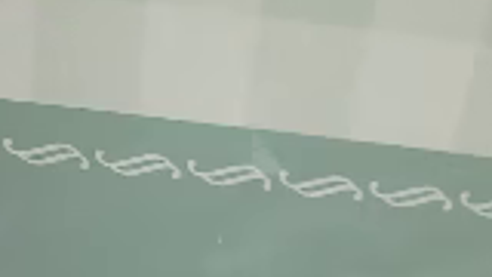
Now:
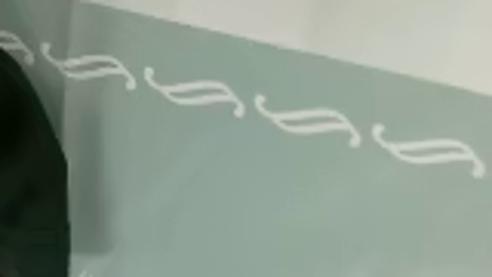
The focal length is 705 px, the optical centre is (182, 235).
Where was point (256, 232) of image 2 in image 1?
[24, 246]
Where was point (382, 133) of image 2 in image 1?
[102, 155]
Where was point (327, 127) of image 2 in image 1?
[61, 156]
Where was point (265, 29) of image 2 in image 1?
[0, 88]
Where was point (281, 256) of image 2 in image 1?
[47, 262]
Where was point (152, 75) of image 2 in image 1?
out of view
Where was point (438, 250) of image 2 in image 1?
[160, 235]
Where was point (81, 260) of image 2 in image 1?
out of view
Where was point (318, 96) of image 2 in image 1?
[49, 133]
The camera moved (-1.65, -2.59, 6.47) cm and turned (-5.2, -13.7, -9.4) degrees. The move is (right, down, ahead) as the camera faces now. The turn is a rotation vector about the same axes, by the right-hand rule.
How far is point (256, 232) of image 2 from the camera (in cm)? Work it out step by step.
Match in image 1: (24, 246)
Lens distortion: small
Corrected for the turn = (24, 246) rotated by (5.2, 13.7, 9.4) degrees = (200, 171)
Parallax in y = 171 − 232 = -61 px
Pixels from centre = 171 − 235 = -64 px
Depth = (focal length × move down − pixels from centre × move ahead) / parallax = (705 × (-2.59) − (-64) × 6.47) / (-61) = (-1825.95 − (-414.08)) / (-61) = -1411.87 / (-61) = 23.1 cm
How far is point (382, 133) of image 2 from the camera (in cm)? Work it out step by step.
Match in image 1: (102, 155)
Lens distortion: small
Corrected for the turn = (102, 155) rotated by (5.2, 13.7, 9.4) degrees = (291, 91)
Parallax in x = 291 − 382 = -91 px
Pixels from centre = 291 − 182 = 109 px
Depth = (focal length × move right − pixels from centre × move ahead) / parallax = (705 × (-1.65) − 109 × 6.47) / (-91) = (-1163.25 − 705.23) / (-91) = -1868.48 / (-91) = 20.5 cm
